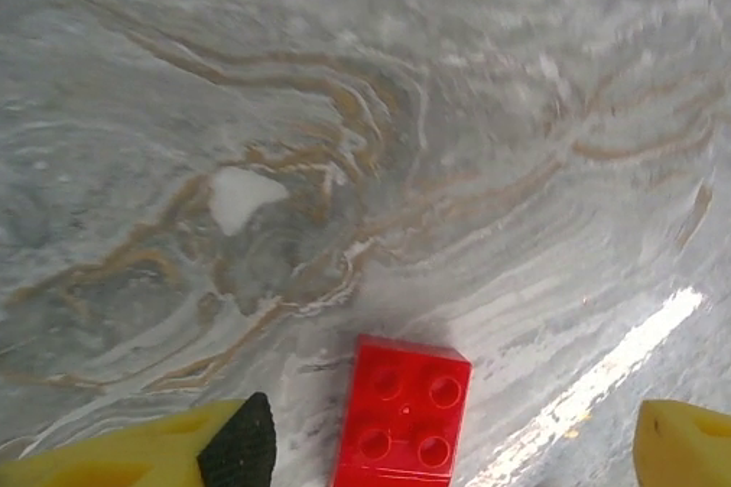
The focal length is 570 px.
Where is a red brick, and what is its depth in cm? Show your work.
Pixel: (402, 421)
Edge pixels: (345, 414), (458, 436)
Size in pixels = √((458 − 345)² + (436 − 414)²) = 115 px
True size ≈ 3.2 cm
Depth = focal length × true size / size in pixels = 570 × 3.2 / 115 = 15.9 cm
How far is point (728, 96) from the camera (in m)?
0.199
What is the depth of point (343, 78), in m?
0.172
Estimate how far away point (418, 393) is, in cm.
15.6
